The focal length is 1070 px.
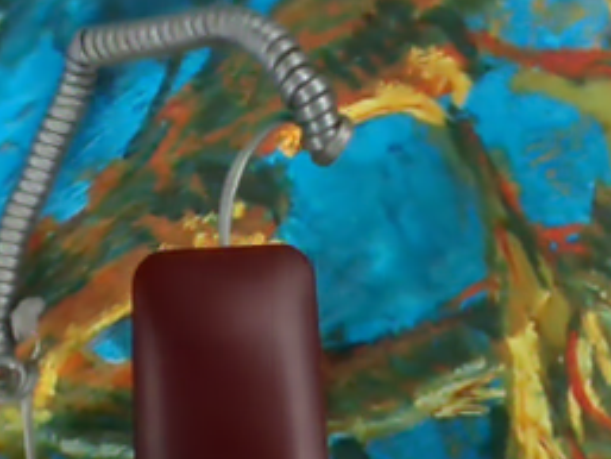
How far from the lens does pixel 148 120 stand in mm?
375

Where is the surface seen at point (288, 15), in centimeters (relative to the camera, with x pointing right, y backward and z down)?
(-0.6, -37.8, -7.5)

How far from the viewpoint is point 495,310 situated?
398 millimetres

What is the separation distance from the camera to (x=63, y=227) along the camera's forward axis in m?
0.373

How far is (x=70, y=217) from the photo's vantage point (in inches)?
14.70

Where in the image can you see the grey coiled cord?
(43,189)

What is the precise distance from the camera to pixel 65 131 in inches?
14.57

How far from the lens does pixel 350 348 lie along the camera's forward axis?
15.41 inches

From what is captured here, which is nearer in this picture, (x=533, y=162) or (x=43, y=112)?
(x=43, y=112)

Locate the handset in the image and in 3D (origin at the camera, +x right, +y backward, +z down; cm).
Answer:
(227, 388), at (-1.2, -16.4, 2.4)

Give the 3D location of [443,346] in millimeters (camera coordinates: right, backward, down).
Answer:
(50, -396, 43)

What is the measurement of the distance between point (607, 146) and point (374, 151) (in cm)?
8.5

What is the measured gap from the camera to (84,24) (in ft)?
1.208

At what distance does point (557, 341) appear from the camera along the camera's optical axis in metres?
0.402

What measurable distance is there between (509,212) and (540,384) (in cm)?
6.5

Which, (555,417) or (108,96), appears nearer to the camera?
(108,96)

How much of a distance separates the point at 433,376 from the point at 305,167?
0.297 feet

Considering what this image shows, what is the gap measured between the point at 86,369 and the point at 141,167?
0.075 metres
